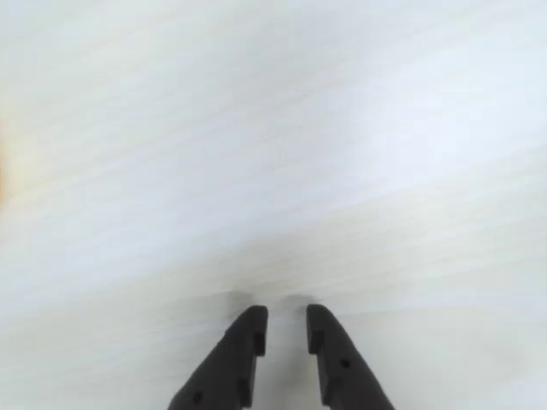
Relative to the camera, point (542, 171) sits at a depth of 112mm.
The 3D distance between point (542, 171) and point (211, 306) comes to 131mm.
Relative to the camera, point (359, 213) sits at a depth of 117mm.
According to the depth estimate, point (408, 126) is 117mm from the camera.
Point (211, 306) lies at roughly 120mm from the camera.
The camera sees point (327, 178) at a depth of 119mm.
